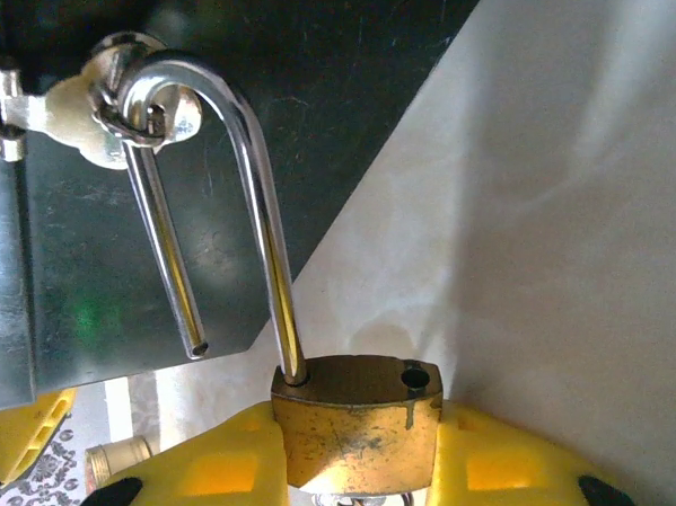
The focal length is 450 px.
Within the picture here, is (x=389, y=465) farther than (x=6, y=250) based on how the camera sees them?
No

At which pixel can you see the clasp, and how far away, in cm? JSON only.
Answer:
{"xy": [124, 100], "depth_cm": 7.0}

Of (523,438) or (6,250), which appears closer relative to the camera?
(523,438)

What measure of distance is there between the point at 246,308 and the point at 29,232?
70 millimetres

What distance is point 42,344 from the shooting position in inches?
4.94

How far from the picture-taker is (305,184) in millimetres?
110

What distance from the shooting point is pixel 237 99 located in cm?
6.9

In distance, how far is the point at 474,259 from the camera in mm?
87

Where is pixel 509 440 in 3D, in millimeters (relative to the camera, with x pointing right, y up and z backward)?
(29, -32, -74)

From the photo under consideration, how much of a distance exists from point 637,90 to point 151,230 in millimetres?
81

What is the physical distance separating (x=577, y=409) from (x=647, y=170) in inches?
1.55

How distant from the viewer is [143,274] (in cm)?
11.8

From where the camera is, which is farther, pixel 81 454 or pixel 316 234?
pixel 81 454

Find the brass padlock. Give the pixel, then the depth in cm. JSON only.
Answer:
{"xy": [356, 416], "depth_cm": 7.9}

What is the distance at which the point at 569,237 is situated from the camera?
0.235 ft

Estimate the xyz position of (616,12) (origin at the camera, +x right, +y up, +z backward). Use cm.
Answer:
(4.0, 3.5, -6.4)

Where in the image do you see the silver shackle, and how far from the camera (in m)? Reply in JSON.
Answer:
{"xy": [256, 203], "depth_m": 0.075}

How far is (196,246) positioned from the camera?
0.115 metres

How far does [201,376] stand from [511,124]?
20.2cm

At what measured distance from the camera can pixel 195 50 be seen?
0.245ft
